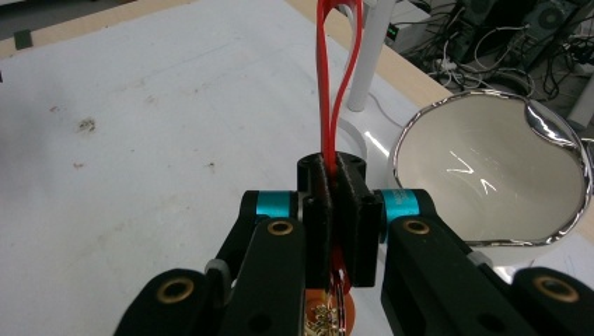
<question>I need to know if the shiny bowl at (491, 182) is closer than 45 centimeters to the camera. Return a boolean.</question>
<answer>true</answer>
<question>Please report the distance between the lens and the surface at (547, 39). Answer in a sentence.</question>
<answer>The camera is 123 centimeters from the surface at (547, 39).</answer>
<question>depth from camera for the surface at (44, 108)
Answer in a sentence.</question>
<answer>The surface at (44, 108) sits about 35 centimeters away.</answer>
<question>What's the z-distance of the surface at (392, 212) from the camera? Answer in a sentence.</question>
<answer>I'd say 8 centimeters.</answer>
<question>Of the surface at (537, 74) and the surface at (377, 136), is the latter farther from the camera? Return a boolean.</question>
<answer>false</answer>
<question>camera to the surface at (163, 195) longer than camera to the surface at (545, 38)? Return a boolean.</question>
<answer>false</answer>
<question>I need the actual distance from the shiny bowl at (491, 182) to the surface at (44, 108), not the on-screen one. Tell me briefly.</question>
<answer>Around 48 centimeters.</answer>
